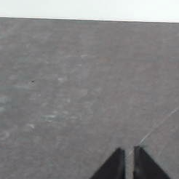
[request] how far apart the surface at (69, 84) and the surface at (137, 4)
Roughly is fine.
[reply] ~31 cm.
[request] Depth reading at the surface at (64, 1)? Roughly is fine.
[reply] ~72 cm.
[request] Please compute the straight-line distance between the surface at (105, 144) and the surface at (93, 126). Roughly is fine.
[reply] ~4 cm.
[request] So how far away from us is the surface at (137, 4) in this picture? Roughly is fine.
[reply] ~69 cm.
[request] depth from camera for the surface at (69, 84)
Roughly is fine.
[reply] ~47 cm.
